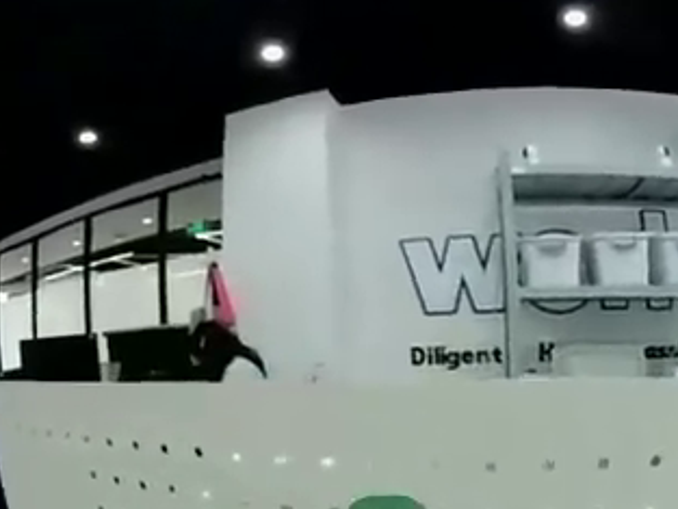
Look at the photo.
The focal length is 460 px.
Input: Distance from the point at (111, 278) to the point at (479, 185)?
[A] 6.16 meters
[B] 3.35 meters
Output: B
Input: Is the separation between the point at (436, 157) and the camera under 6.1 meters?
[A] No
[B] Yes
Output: B
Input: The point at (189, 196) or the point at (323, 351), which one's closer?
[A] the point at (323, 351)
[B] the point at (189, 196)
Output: A
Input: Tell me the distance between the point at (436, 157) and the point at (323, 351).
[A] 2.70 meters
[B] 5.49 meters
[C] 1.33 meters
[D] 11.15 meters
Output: C
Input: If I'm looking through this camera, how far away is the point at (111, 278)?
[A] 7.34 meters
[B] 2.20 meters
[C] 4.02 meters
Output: C
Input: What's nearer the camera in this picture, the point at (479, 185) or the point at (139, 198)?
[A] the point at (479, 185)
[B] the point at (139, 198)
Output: A
